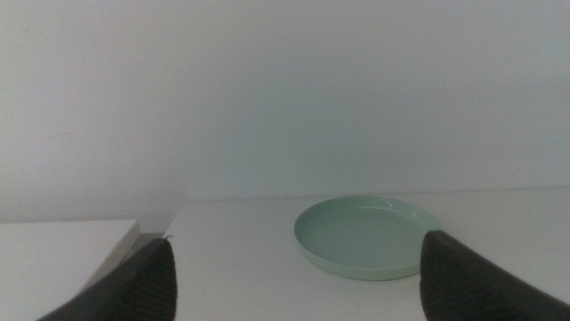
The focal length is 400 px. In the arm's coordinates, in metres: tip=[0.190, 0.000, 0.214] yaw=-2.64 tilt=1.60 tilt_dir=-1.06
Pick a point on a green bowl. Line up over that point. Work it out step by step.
Green bowl: pixel (369, 234)
Going straight down, the gripper lands: below the picture
Offset right in the picture: about 0.095 m
Offset up in the picture: about 0.355 m
Picture right, in the arm's axes = (cos(yaw), sin(yaw)) = (cos(-2.64), sin(-2.64)) = (-0.877, -0.481)
Picture up, in the arm's axes = (-sin(yaw), cos(yaw)) = (0.481, -0.877)
Move = offset right * picture right + offset up * picture up = 0.095 * (-0.877, -0.481) + 0.355 * (0.481, -0.877) = (0.087, -0.357) m
Goal = tip + move = (0.190, 0.000) + (0.087, -0.357) = (0.277, -0.357) m
Distance to move = sqrt(0.087^2 + (-0.357)^2) = 0.367 m
Lined up already (within 0.02 m)? 0.367 >= 0.02, so no
